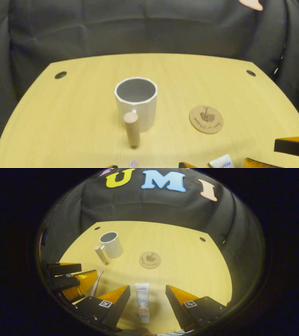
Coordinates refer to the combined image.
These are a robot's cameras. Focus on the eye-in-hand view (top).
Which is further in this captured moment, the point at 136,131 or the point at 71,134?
the point at 71,134

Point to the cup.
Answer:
(136, 102)

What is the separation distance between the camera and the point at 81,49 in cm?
67.3

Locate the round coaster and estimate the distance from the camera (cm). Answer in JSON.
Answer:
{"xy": [206, 119], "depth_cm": 31.5}

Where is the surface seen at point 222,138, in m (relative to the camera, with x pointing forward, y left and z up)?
(0.268, -0.180, -0.141)

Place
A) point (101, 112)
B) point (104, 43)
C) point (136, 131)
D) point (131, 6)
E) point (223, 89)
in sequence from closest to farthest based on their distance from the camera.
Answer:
1. point (136, 131)
2. point (101, 112)
3. point (223, 89)
4. point (131, 6)
5. point (104, 43)

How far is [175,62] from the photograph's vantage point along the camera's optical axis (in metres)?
0.58

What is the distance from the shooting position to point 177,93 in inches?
15.74

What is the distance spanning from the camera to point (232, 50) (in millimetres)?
675

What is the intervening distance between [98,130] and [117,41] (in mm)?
541

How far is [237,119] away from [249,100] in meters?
0.14

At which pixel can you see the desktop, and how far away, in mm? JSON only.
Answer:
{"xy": [63, 135], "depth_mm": 252}

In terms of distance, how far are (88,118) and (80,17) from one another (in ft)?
1.95

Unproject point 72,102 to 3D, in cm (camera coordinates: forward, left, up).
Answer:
(35.1, 22.5, -5.3)

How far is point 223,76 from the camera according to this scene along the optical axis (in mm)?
509

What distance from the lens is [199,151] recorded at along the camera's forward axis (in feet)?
0.78

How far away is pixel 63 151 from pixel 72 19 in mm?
688

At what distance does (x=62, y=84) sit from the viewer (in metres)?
0.43

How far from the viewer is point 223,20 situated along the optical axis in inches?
21.82

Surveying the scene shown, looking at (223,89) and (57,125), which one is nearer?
(57,125)
